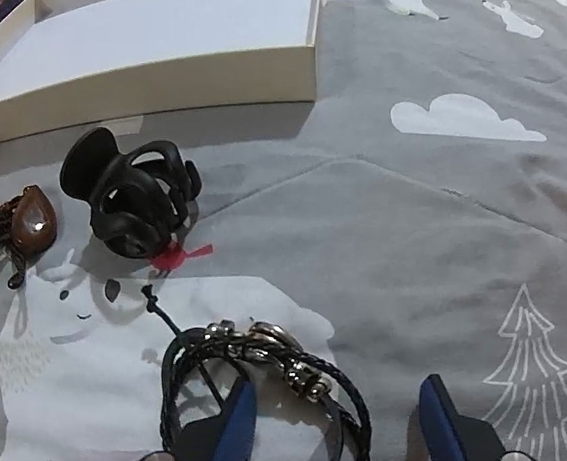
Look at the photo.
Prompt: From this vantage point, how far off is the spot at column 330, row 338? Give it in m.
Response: about 0.137 metres

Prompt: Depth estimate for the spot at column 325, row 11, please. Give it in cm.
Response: about 27.1 centimetres

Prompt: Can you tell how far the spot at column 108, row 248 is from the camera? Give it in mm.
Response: about 171 millimetres

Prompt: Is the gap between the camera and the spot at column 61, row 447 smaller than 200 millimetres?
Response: yes

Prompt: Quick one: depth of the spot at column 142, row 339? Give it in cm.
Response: about 14.5 centimetres

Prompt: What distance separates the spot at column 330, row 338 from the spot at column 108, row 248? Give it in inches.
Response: about 4.1 inches

